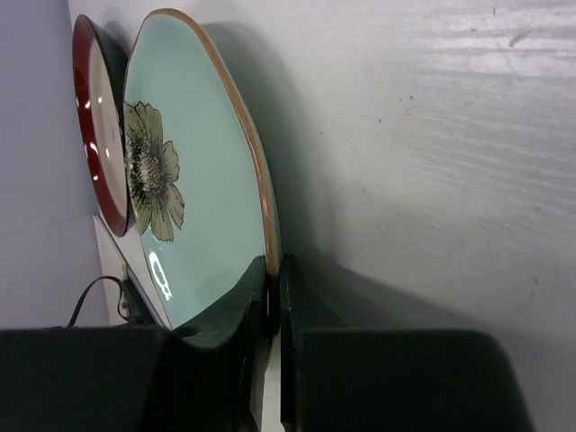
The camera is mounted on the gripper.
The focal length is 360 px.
| farther from camera (the surface at (92, 305) vs the surface at (248, 337)) | The surface at (92, 305) |
| depth reading for the surface at (215, 94) | 16 cm |
| the surface at (283, 265) camera distance | 13 cm |
| line length the surface at (103, 196) to the surface at (215, 230) | 28 cm |
| the surface at (247, 354) z-depth | 9 cm |
